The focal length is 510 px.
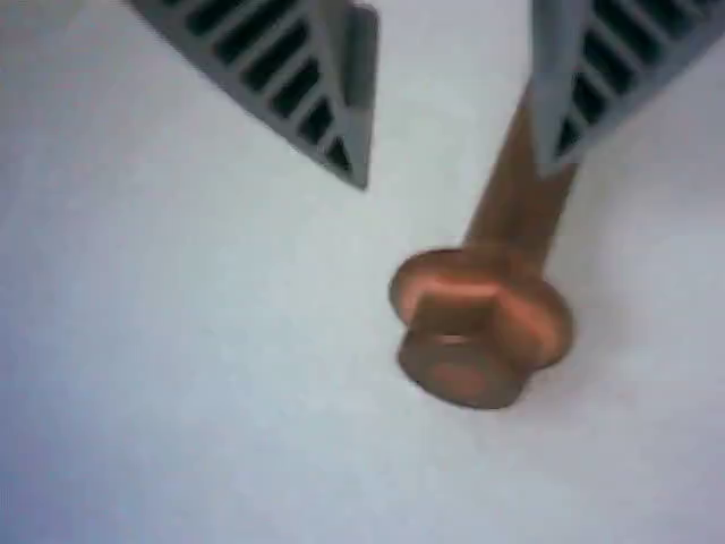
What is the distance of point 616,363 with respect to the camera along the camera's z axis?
179 millimetres

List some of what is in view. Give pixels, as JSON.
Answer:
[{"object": "bolt", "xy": [482, 329]}]

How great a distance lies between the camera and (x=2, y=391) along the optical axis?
15.0 centimetres

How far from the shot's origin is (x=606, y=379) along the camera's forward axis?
17.9cm
